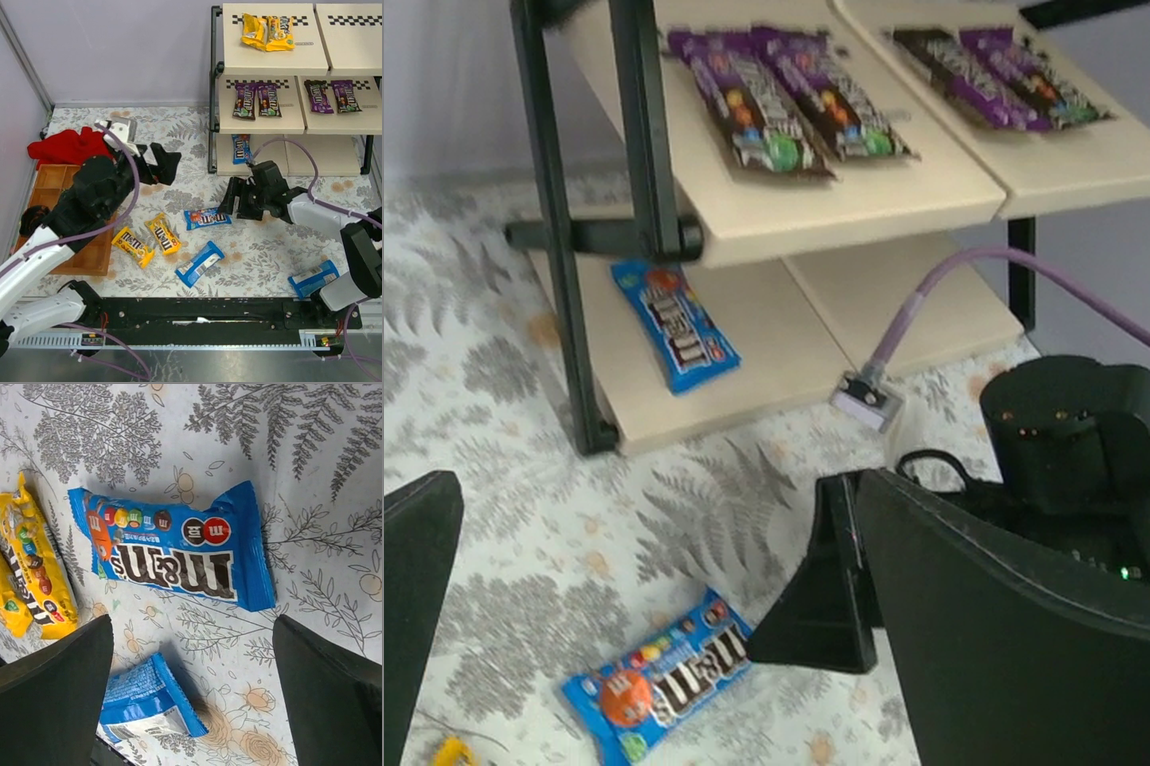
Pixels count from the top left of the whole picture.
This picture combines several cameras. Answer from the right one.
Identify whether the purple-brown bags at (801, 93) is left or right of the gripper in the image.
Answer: right
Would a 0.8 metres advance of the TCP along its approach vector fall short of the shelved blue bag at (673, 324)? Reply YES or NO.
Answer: NO
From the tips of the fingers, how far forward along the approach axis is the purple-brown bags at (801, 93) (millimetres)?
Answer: 330
